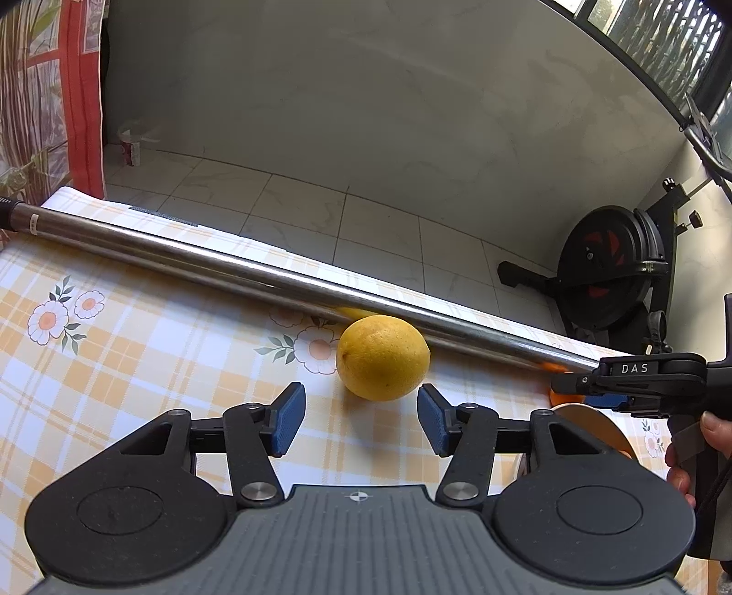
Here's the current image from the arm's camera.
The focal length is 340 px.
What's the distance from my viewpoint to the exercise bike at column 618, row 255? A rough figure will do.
about 0.91 m
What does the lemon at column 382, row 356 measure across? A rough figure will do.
about 0.06 m
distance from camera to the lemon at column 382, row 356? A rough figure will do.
about 0.20 m
